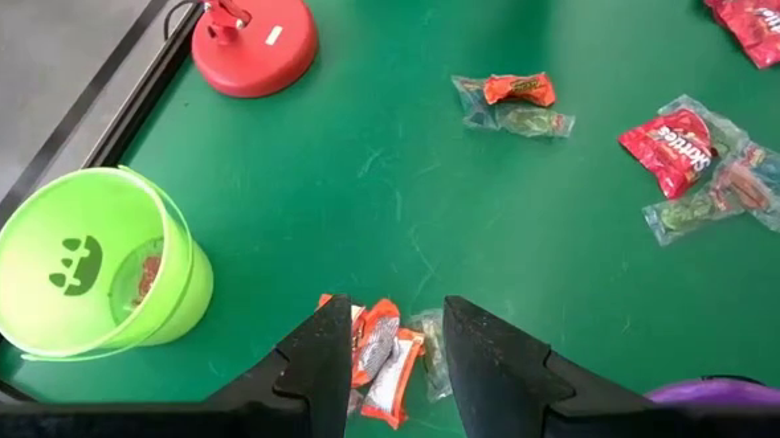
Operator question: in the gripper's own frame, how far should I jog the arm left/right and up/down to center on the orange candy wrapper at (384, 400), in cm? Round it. 1 right, then 19 down
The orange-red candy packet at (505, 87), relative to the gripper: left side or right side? right
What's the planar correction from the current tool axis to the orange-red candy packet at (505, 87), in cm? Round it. 14 right, then 5 up
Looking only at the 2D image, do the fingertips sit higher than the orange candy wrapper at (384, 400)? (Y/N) Y
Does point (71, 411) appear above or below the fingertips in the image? below
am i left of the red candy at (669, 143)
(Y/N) Y
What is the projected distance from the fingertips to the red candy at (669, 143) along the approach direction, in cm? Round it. 31
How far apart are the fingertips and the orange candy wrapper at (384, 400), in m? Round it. 0.27
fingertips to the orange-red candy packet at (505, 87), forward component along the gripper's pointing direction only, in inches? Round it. 14
